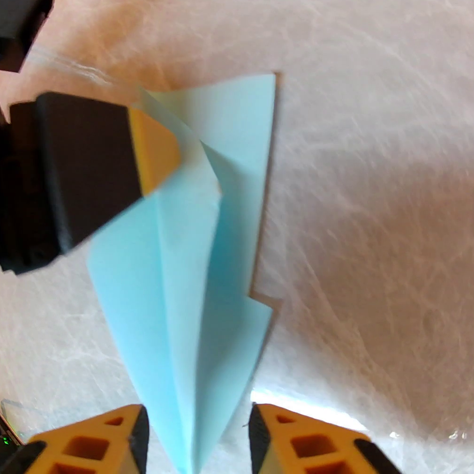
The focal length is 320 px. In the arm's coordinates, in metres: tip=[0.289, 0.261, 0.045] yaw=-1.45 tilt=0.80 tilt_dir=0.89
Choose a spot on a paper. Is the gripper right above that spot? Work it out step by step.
Paper: pixel (170, 266)
Spot straight below the gripper: (257, 369)
Gap right in the picture ≈ -0.047 m
Gap up in the picture ≈ 0.045 m
Picture right, in the arm's axes = (cos(yaw), sin(yaw)) = (cos(-1.45), sin(-1.45)) = (0.121, -0.993)
Picture up, in the arm's axes = (-sin(yaw), cos(yaw)) = (0.993, 0.121)
Move = gap right · picture right + gap up · picture up = -0.047 · (0.121, -0.993) + 0.045 · (0.993, 0.121) = (0.039, 0.052) m
New position = tip + move = (0.289, 0.261) + (0.039, 0.052) = (0.328, 0.313) m
Length of the move = √(0.039² + 0.052²) = 0.065 m
Lined up (within 0.02 m)? 0.065 ≥ 0.02, so no
